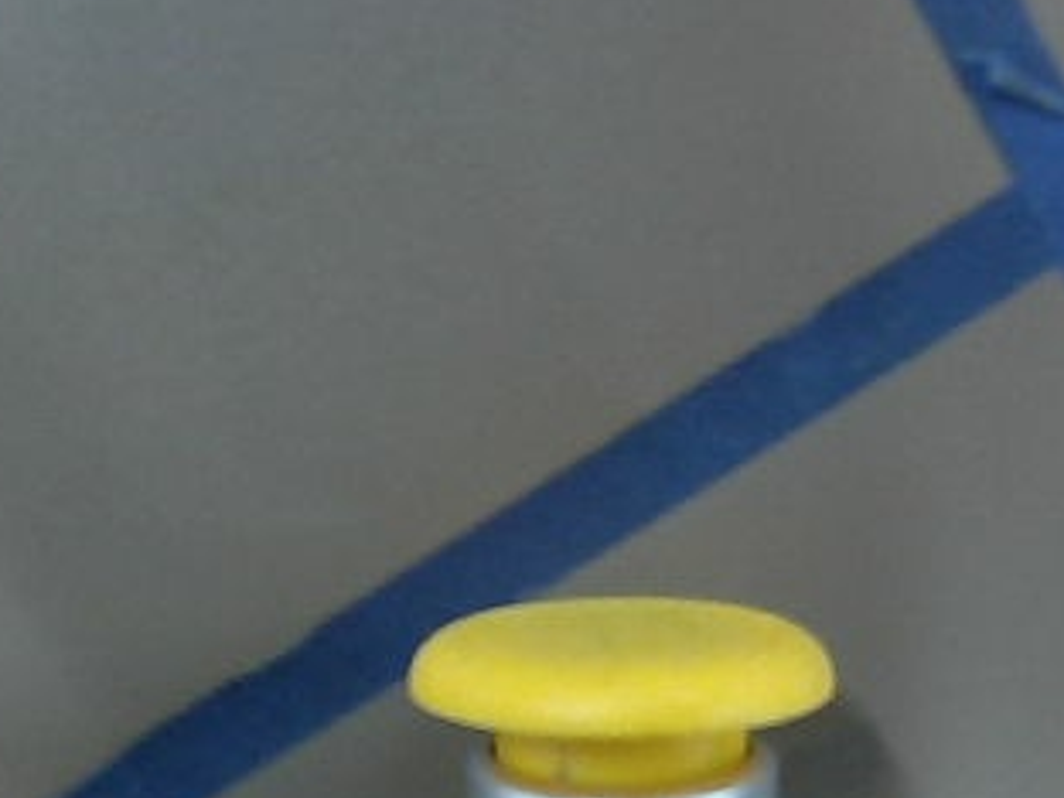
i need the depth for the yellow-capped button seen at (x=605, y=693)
Approximately 141 mm.
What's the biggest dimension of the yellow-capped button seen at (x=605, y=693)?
I make the yellow-capped button seen at (x=605, y=693) about 39 mm.
